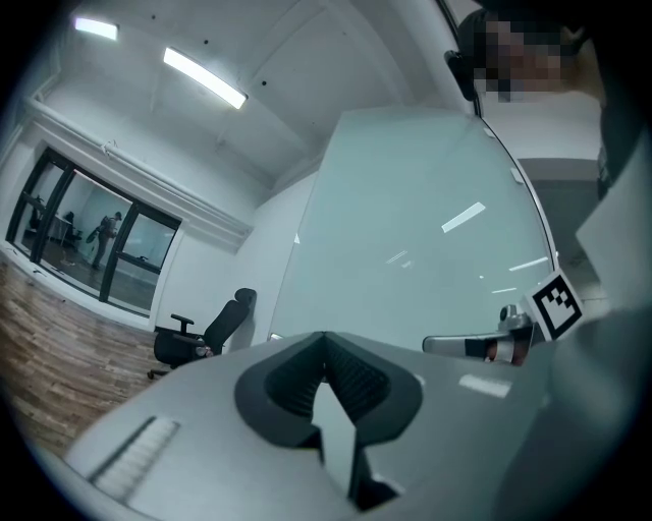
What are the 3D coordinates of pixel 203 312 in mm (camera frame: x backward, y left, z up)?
(-1757, 1741, -776)

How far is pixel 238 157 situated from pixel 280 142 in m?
0.79

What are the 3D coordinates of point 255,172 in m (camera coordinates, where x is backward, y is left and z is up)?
(-2.330, 1.244, 1.492)

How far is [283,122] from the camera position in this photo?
1.62m

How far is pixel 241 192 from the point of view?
7.125 feet

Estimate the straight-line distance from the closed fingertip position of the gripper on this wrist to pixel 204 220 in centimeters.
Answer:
248.2

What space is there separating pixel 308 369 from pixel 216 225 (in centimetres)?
248.1

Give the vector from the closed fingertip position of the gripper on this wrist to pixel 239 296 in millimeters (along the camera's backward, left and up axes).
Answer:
(-1384, 939, -361)

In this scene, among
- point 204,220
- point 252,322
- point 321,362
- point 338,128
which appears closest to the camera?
point 321,362

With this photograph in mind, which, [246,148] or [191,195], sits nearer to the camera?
[191,195]

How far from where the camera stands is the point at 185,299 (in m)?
1.62

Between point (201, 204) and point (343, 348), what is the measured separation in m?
2.41

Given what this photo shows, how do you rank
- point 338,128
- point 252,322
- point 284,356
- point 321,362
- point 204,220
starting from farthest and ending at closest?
point 204,220 → point 252,322 → point 338,128 → point 321,362 → point 284,356

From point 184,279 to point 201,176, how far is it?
1.46 metres

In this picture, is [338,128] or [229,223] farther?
[229,223]

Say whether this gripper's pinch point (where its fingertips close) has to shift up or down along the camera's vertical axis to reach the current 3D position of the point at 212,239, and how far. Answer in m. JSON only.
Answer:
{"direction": "up", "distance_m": 0.324}

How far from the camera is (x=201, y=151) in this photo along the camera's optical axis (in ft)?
5.25

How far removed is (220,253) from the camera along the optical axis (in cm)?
202.9

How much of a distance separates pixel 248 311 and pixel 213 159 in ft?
7.42

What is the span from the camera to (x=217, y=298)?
6.321ft

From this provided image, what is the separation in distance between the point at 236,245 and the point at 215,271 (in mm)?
508

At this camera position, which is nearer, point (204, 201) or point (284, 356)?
point (284, 356)

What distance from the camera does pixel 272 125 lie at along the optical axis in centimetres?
165.1

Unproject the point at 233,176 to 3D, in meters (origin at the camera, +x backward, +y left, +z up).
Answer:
(-2.052, 1.473, 1.295)

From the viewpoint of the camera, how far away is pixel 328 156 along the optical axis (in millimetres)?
608

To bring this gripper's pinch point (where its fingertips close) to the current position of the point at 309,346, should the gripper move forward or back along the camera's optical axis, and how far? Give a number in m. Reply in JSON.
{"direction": "back", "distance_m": 0.024}

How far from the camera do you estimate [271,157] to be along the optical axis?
2.18 metres
